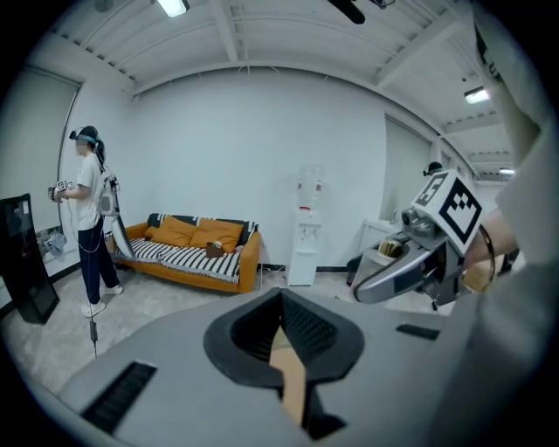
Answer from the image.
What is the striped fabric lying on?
The striped fabric is lying on the orange sofa.
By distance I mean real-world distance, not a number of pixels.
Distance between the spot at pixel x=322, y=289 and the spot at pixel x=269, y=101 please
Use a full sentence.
The spot at pixel x=322, y=289 and the spot at pixel x=269, y=101 sit about 2.45 m from each other.
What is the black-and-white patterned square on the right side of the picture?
It is a square marker with a blocky pattern, attached to a hand-held device.
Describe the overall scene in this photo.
This is a fisheye view of a bright room with white walls, a pale floor and exposed beams on the ceiling. A person in a white shirt and dark trousers stands on the left, an orange sofa and a white water dispenser are by the back wall, and another hand-held device with a black-and-white marker is on the right. Part of a gripper is visible at the bottom.
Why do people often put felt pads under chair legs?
Felt pads help keep chair legs from scratching the floor and make them quieter to move.
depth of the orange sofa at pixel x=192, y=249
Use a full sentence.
From where the picture was taken, the orange sofa at pixel x=192, y=249 is about 1.25 m away.
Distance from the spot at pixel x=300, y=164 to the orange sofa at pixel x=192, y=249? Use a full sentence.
Taking depth into account, the orange sofa at pixel x=192, y=249 and the spot at pixel x=300, y=164 are 1.57 m apart.
